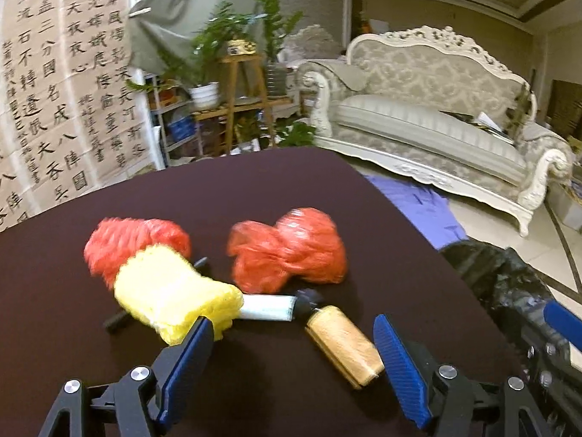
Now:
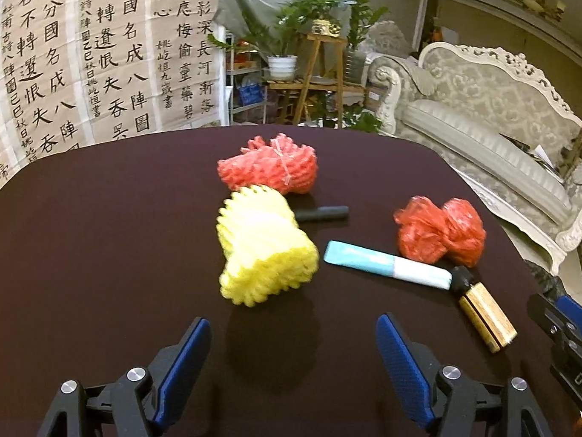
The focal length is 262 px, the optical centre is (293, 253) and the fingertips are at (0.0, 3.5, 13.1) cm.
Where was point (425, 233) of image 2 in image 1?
[257, 261]
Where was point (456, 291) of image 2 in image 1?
[300, 321]
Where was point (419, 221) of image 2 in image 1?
[246, 250]
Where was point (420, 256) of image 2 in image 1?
[258, 287]
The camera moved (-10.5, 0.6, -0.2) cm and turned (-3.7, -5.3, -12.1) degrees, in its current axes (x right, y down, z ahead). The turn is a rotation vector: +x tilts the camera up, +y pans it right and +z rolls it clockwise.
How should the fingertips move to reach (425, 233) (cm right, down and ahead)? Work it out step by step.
Match in image 1: (257, 261)
Lens distortion: too large to triangulate
Estimated depth: about 17.4 cm
Right of the camera: about 9.7 cm
Down from the camera: about -1.5 cm
From the fingertips = (right, down, depth) - fingertips = (9.7, -1.5, 17.4) - (0.0, 3.5, 13.1) = (9.7, -5.0, 4.3) cm
Is that point where the fingertips would close? no
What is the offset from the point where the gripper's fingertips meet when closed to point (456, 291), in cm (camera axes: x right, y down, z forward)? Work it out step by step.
Match in image 1: (300, 321)
Lens distortion: too large to triangulate
Estimated depth: about 15.9 cm
Right of the camera: about 11.7 cm
Down from the camera: about 2.7 cm
From the fingertips = (right, down, depth) - fingertips = (11.7, 2.7, 15.9) - (0.0, 3.5, 13.1) = (11.7, -0.8, 2.8) cm
Is that point where the fingertips would close? no
